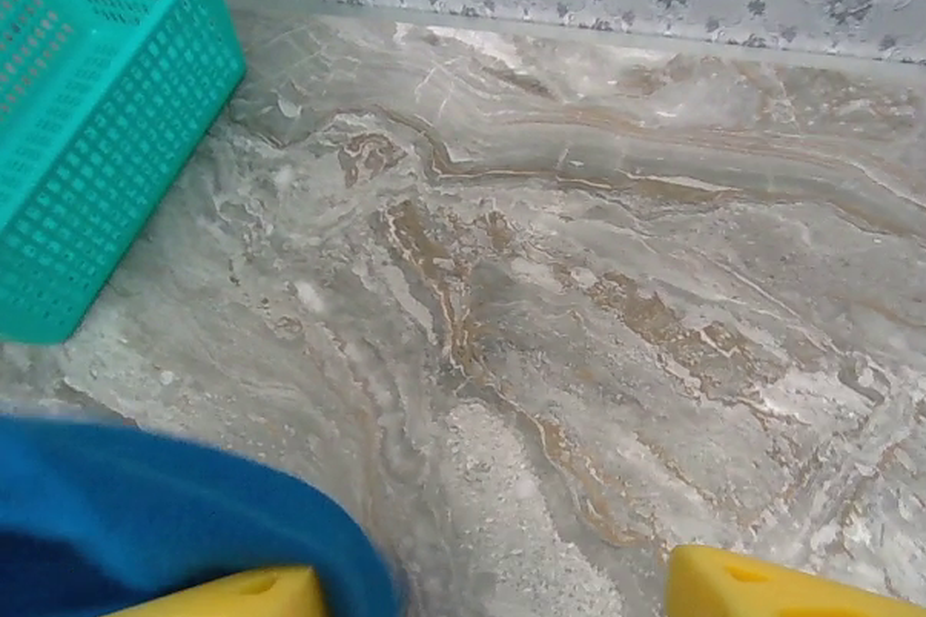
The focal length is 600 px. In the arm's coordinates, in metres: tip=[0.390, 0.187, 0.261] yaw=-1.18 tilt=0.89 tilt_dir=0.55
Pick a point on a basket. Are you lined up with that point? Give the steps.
Basket: at (120, 71)
Going straight down, the gripper lands at: (590, 610)
Error right in the picture ≈ -0.262 m
Error up in the picture ≈ 0.318 m
Picture right, in the arm's axes = (cos(yaw), sin(yaw)) = (cos(-1.18), sin(-1.18)) = (0.381, -0.925)
Picture up, in the arm's axes = (-sin(yaw), cos(yaw)) = (0.925, 0.381)
Move = error right × picture right + error up × picture up = -0.262 × (0.381, -0.925) + 0.318 × (0.925, 0.381) = (0.194, 0.364) m
Goal = tip + move = (0.390, 0.187) + (0.194, 0.364) = (0.584, 0.551) m
Distance to move = √(0.194² + 0.364²) = 0.412 m
Lined up (within 0.02 m)? 0.412 ≥ 0.02, so no
